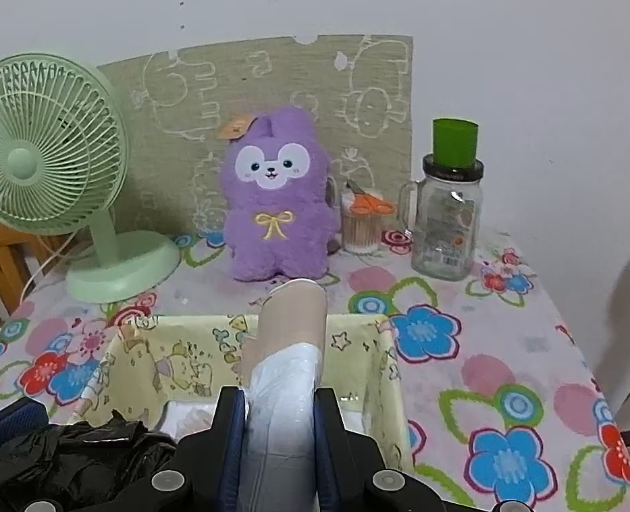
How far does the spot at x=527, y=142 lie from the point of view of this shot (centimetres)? 55.2cm
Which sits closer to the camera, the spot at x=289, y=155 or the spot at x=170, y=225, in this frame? the spot at x=289, y=155
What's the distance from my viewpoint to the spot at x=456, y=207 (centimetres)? 45.4cm
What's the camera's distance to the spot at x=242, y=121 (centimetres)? 53.1cm
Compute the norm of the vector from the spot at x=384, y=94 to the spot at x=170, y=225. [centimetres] 38.5cm
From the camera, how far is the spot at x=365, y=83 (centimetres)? 53.0cm
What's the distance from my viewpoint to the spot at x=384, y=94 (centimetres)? 53.6cm
